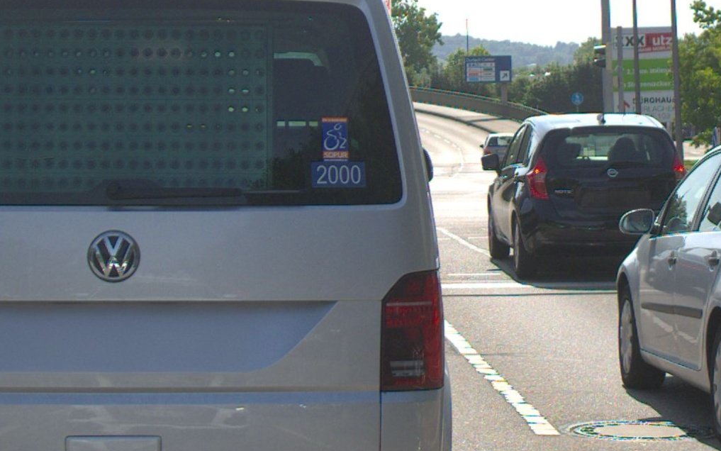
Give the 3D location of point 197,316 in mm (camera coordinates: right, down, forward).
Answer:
(-420, 233, 6272)

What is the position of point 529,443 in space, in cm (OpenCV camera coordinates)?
(80, 102, 1155)

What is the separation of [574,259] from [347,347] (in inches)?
641

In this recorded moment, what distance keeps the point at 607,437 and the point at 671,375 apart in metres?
1.54

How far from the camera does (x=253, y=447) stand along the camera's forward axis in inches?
247

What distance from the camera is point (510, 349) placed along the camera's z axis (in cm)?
1624

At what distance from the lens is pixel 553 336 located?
56.8 feet

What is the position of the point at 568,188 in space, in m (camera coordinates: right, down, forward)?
(1.89, -0.34, 22.11)

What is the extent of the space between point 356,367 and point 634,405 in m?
7.09

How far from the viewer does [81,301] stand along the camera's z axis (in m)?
6.22

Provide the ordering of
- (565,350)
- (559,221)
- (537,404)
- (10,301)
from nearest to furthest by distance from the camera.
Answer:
(10,301) → (537,404) → (565,350) → (559,221)

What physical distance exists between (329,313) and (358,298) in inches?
3.3

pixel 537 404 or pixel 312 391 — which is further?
pixel 537 404

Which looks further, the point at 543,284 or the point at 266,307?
the point at 543,284

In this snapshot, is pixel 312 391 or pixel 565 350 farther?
pixel 565 350

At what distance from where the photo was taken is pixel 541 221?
74.5ft

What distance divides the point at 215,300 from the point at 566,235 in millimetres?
15646

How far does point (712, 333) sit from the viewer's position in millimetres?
11958

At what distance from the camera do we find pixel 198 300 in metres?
6.47

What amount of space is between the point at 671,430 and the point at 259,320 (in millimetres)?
6345

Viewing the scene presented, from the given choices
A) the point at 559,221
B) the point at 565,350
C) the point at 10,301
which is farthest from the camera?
the point at 559,221

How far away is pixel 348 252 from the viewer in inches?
246

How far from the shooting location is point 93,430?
6198 mm
